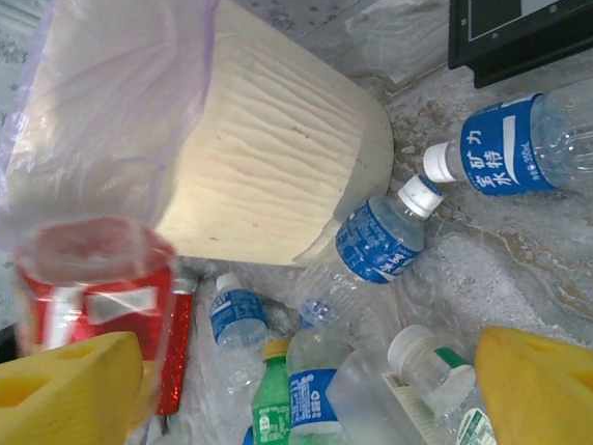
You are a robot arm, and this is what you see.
Q: Horizontal position check: is the black-and-white chessboard at (x=530, y=6) right or left of the green bottle at (x=270, y=406) in the image?
A: right
Q: Which vertical direction in image space increases the gripper's clearance from the green bottle at (x=270, y=406)?
A: up
Q: Which vertical direction, in this photo, should the gripper move to put distance between itself and the black-and-white chessboard at (x=530, y=6)?
A: down
Q: Based on this photo, does the blue-labelled bottle at (x=378, y=242) appear left of the end effector? Write 1 for yes and 0 for no.
A: 0
